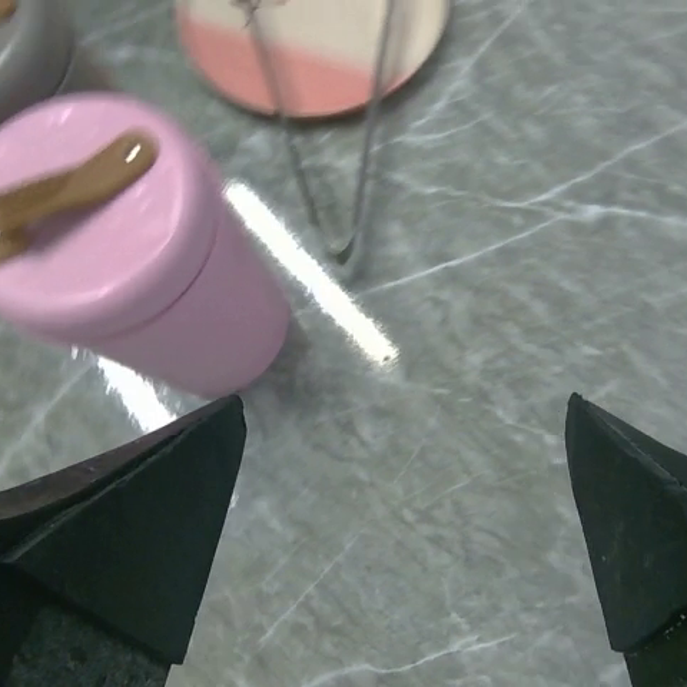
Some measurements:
The camera is separated from the brown strap handle @ column 98, row 179 by 22 centimeters.
The straight-line distance between the gripper tips and the pink round lunch box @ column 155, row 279 is 13 centimeters.
To line up with the brown strap handle @ column 98, row 179, the gripper must shift left.
